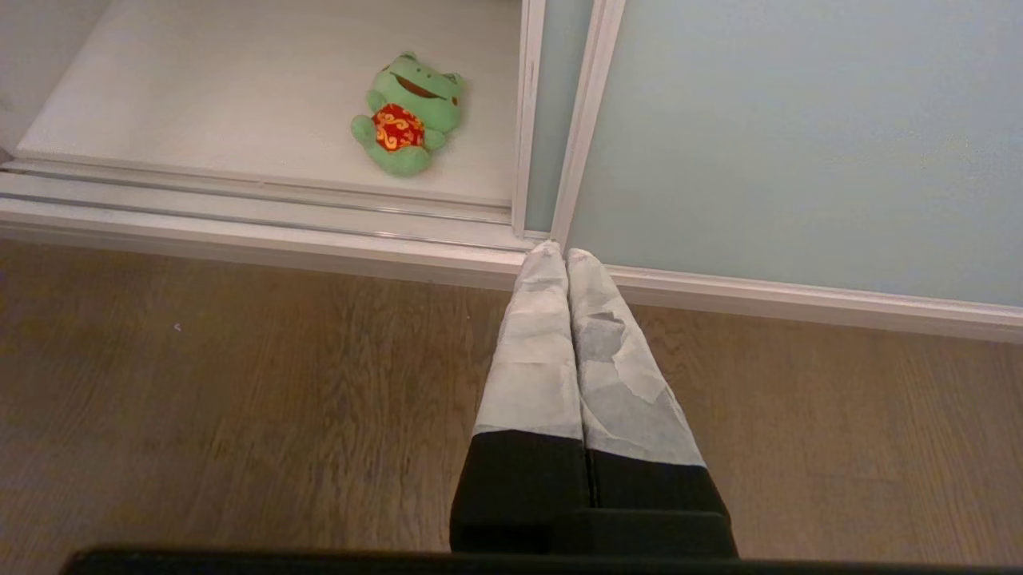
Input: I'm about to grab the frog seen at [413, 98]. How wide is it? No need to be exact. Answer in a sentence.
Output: The estimated width of the frog seen at [413, 98] is 126 mm.
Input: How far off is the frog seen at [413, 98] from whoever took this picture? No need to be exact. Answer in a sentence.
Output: From the viewpoint of this photo, the frog seen at [413, 98] is 705 mm away.
